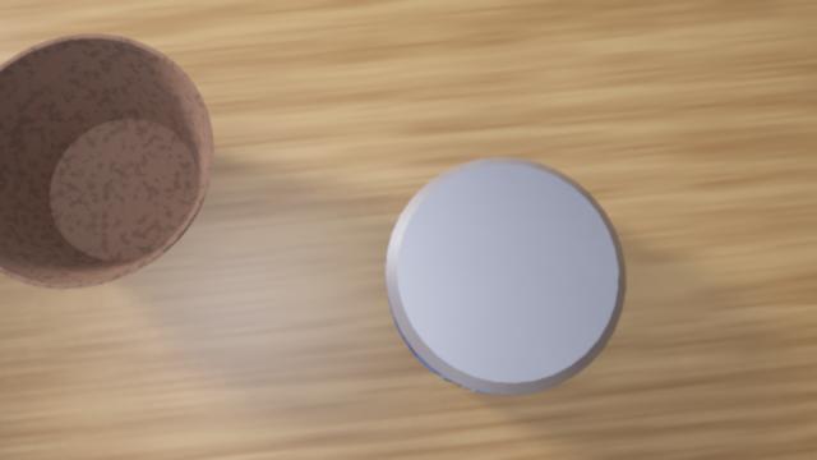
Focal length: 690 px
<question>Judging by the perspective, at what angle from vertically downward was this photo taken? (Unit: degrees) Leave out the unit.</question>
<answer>13</answer>
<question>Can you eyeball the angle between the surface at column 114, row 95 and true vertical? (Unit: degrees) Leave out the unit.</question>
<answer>22</answer>
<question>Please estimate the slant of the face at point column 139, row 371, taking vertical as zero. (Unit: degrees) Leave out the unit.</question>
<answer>90</answer>
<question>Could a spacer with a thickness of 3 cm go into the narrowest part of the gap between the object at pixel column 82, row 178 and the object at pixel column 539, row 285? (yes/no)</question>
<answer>Yes.</answer>
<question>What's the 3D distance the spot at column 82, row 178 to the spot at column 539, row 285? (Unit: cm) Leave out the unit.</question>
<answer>18</answer>
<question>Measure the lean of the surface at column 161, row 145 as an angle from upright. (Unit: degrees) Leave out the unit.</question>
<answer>90</answer>
